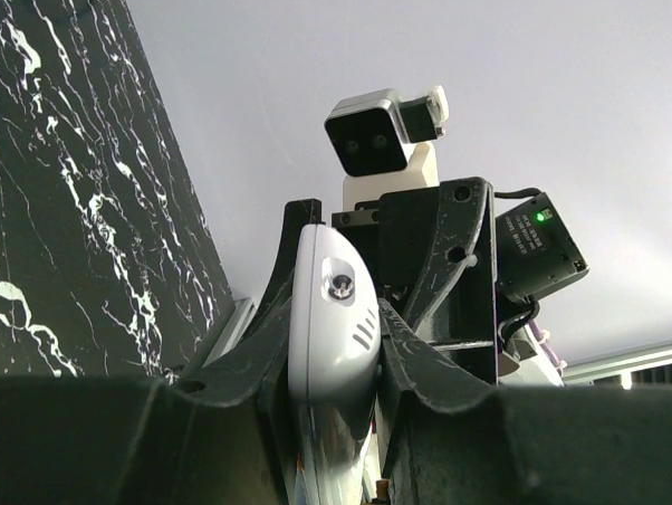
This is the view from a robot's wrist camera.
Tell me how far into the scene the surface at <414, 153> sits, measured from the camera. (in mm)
approximately 252 millimeters
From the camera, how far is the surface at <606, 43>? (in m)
approximately 0.650 meters
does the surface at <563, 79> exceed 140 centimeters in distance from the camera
no
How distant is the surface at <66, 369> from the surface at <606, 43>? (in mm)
approximately 808 millimeters
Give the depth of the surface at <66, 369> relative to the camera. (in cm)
approximately 33.3 centimeters
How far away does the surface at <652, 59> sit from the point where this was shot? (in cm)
approximately 65.4 centimeters
